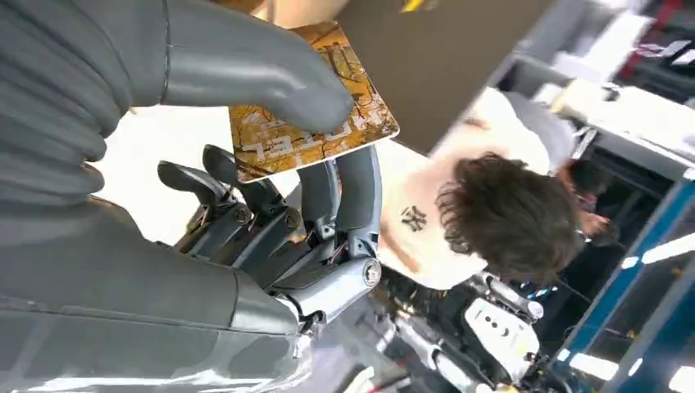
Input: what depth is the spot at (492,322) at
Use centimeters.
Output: Around 181.7 cm.
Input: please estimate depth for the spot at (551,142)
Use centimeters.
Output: Roughly 196.0 cm.
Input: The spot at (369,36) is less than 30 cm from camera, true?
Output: No.
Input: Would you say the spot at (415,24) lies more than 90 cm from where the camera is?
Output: No.
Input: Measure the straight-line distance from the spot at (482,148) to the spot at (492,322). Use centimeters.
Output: Straight line: 129.9 cm.
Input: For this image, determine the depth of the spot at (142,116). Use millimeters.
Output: Depth: 339 mm.
